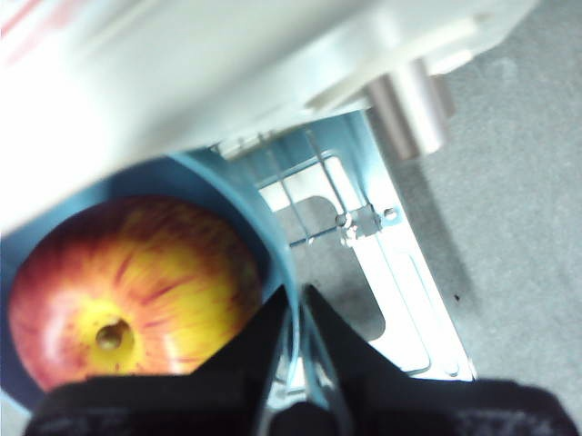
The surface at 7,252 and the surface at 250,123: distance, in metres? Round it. 0.12 metres
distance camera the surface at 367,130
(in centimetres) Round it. 21 centimetres
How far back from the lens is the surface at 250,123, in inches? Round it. 3 inches
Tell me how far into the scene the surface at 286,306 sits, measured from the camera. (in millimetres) 113 millimetres
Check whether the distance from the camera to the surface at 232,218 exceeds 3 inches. yes
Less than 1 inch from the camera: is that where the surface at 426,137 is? no
